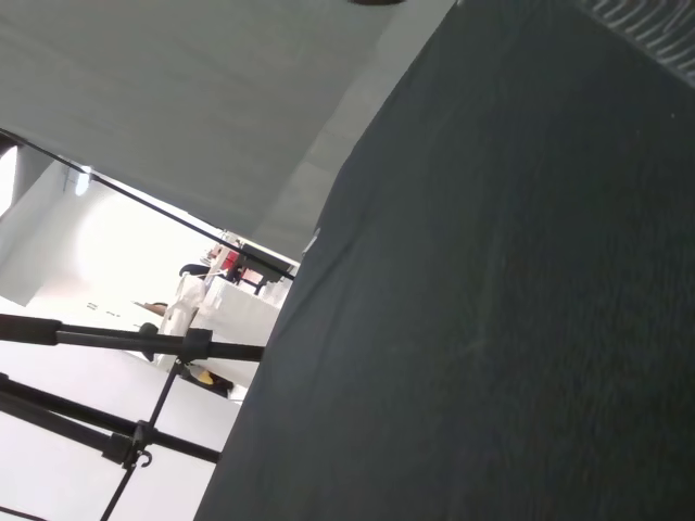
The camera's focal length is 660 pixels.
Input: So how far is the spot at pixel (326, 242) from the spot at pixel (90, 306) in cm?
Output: 678.2 cm.
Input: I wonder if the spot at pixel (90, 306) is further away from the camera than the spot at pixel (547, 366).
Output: Yep.
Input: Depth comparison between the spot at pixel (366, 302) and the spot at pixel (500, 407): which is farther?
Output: The spot at pixel (366, 302).
